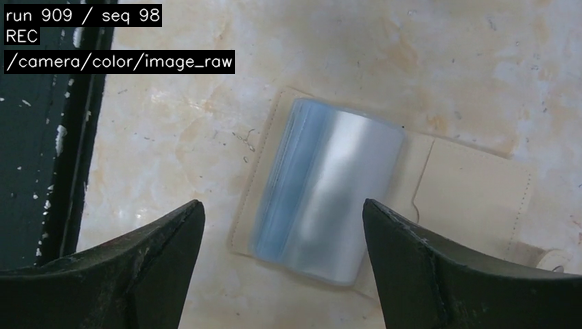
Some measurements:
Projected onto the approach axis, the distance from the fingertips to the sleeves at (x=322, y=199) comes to 1.8 centimetres.
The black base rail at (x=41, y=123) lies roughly 15.7 centimetres from the fingertips.
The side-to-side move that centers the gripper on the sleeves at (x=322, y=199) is 2.3 centimetres right.
